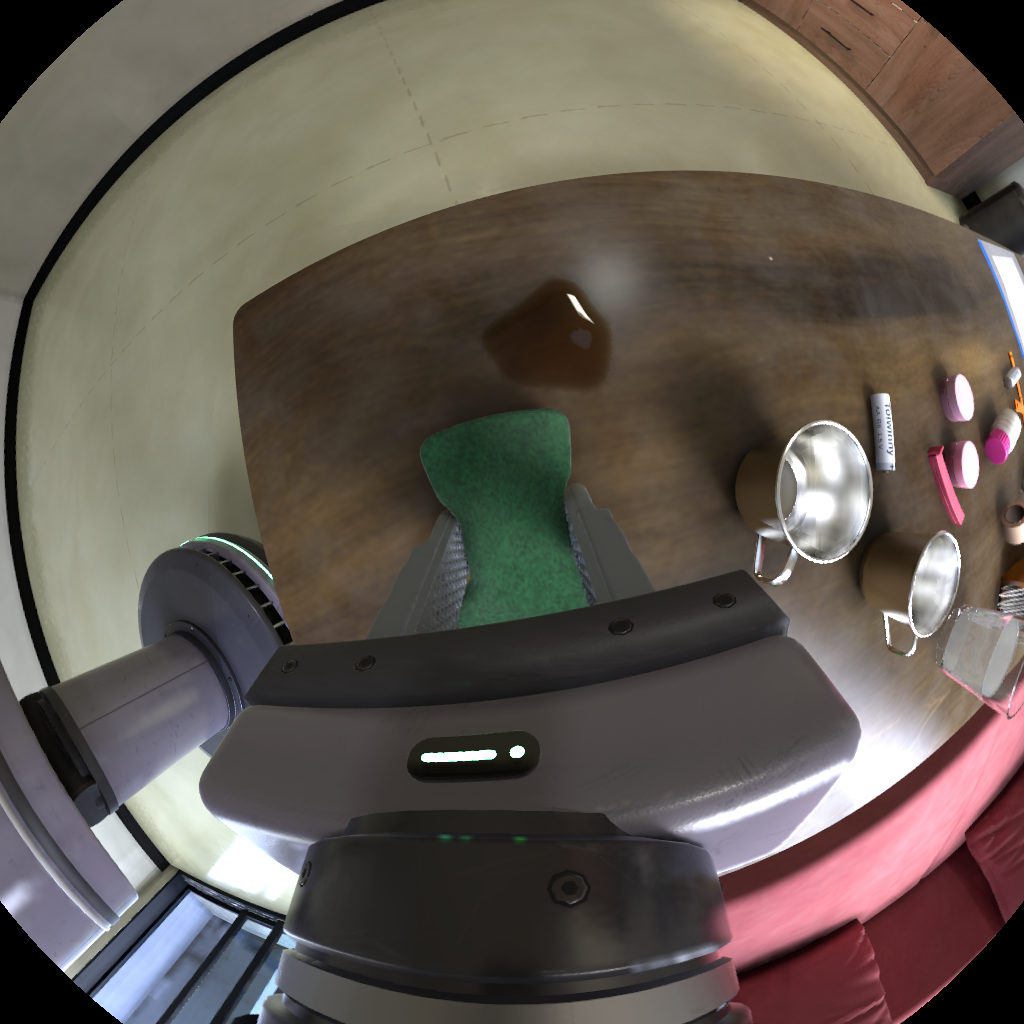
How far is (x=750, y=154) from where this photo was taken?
0.521 m

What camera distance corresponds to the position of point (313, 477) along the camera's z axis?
203 millimetres

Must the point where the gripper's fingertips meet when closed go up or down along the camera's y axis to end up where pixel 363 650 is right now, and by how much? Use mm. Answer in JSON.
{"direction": "down", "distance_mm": 26}

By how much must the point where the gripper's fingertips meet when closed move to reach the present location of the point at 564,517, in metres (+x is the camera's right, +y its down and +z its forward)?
(0.021, -0.001, -0.022)

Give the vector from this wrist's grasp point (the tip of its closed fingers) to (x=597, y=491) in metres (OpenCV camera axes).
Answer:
(0.041, -0.014, 0.004)

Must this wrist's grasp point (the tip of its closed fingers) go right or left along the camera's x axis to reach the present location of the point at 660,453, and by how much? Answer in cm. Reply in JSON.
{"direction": "right", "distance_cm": 7.4}

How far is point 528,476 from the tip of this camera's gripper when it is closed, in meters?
0.032

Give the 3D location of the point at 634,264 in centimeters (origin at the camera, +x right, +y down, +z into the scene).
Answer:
(6.9, -13.8, 17.9)

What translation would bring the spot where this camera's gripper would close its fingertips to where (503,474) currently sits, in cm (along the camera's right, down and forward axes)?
(-0.5, -1.9, -2.5)

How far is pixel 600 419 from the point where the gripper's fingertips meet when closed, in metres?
0.066

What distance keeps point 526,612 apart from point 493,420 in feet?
0.273

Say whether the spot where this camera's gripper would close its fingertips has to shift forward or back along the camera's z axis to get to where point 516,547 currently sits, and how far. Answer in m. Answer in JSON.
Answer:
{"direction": "back", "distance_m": 0.023}

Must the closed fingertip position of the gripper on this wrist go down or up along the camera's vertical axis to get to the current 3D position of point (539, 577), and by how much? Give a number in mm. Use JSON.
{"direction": "down", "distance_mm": 24}

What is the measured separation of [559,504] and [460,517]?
43 millimetres

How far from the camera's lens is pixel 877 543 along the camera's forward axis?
0.164m

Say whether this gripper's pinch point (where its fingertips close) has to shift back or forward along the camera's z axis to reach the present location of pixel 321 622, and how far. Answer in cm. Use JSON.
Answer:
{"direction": "forward", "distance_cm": 2.4}

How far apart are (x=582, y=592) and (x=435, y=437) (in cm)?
9.2

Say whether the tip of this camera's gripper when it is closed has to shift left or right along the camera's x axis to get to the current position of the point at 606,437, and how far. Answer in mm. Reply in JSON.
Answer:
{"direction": "right", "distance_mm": 46}

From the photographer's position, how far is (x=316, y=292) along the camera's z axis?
196 millimetres

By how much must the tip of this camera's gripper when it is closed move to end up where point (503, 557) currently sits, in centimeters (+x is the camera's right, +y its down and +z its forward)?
(-0.5, 1.6, -2.2)
